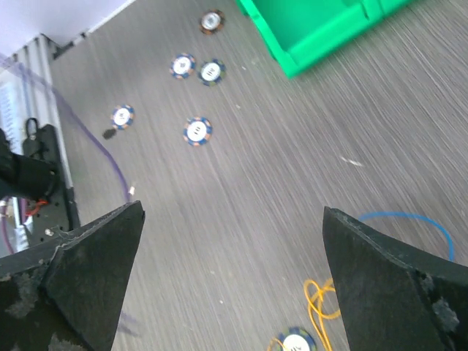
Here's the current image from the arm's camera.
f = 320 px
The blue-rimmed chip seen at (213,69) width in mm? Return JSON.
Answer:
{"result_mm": 38}
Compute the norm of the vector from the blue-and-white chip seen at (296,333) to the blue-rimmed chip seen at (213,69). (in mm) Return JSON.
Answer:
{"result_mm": 345}
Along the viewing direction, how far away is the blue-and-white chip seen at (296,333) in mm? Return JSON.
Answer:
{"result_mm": 324}
